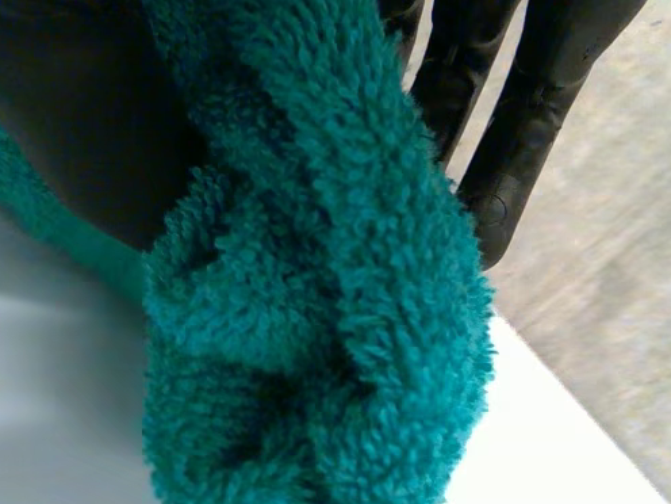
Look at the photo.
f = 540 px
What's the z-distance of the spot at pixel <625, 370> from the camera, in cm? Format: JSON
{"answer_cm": 51.4}

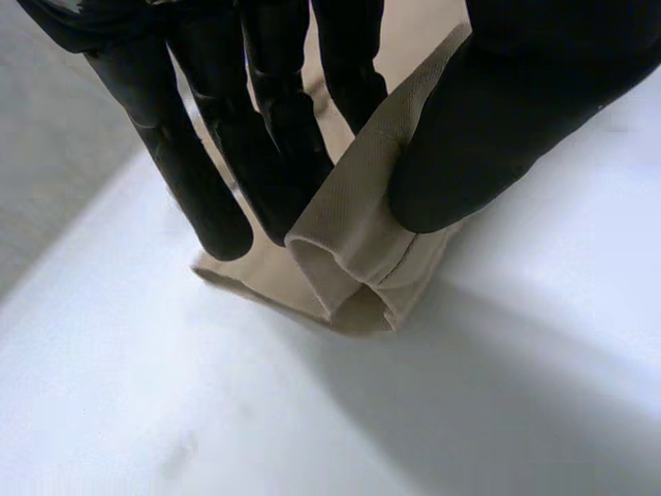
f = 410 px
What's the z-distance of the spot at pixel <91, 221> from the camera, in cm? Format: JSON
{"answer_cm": 60.6}

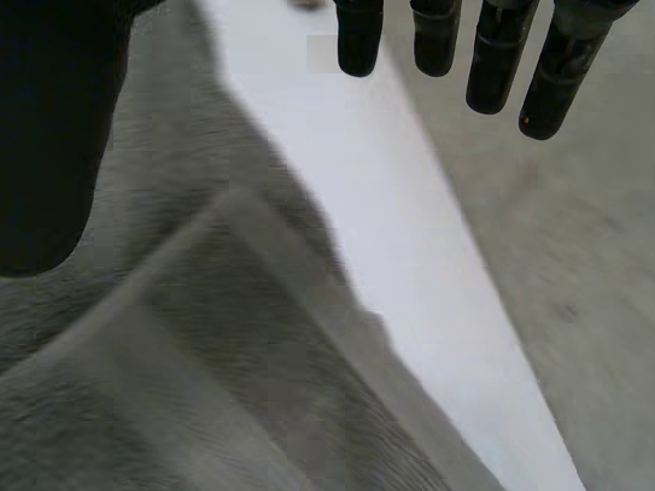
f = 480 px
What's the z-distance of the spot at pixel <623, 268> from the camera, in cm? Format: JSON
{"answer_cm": 55.4}

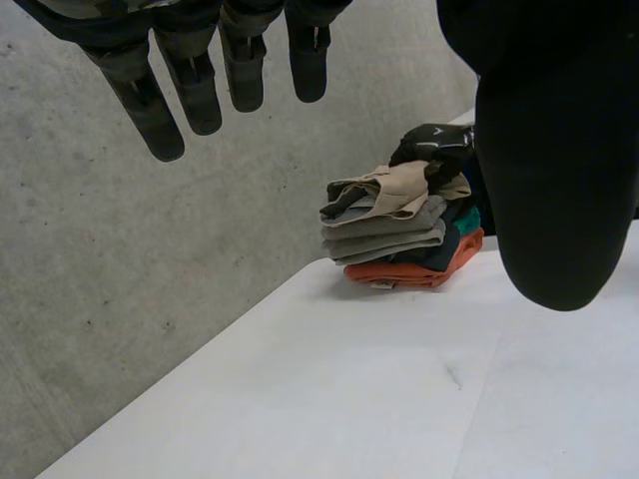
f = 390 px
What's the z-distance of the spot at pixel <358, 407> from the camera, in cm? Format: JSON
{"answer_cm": 43.9}

